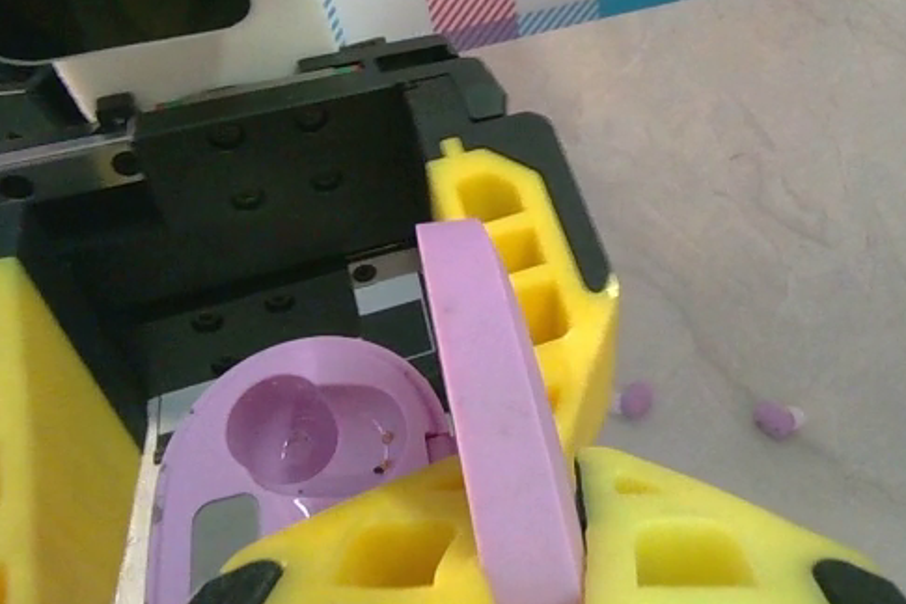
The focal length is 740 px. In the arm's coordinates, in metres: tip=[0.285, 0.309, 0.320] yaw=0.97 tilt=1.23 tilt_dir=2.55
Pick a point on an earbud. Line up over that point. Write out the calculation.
Earbud: pixel (774, 416)
Going straight down, the gripper lands at: (547, 485)
Error right in the picture ≈ 0.115 m
Error up in the picture ≈ 0.163 m
Picture right, in the arm's axes = (cos(yaw), sin(yaw)) = (cos(0.97), sin(0.97)) = (0.565, 0.825)
Picture up, in the arm's axes = (-sin(yaw), cos(yaw)) = (-0.825, 0.565)
Move = error right × picture right + error up × picture up = 0.115 × (0.565, 0.825) + 0.163 × (-0.825, 0.565) = (-0.070, 0.187) m
Goal = tip + move = (0.285, 0.309) + (-0.070, 0.187) = (0.215, 0.496) m
Length of the move = √((-0.070)² + 0.187²) = 0.200 m
Lined up already (within 0.02 m)? 0.200 ≥ 0.02, so no
